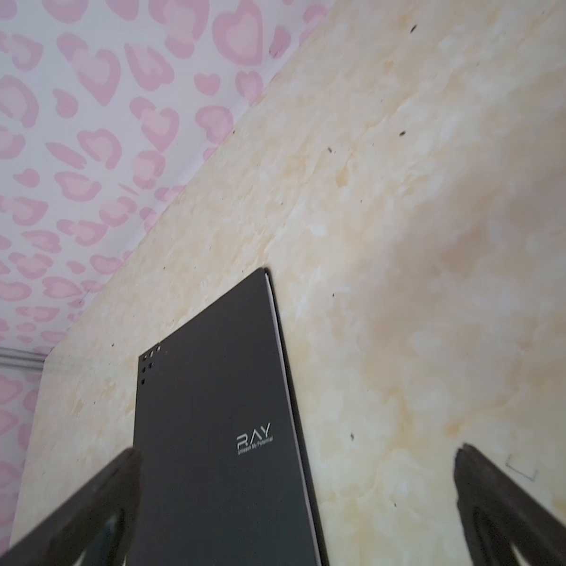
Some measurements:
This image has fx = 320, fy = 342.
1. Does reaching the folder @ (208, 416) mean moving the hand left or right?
left
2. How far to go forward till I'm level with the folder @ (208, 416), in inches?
6.8
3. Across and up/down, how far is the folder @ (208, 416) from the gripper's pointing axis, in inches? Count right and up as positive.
(-3.4, -6.7)
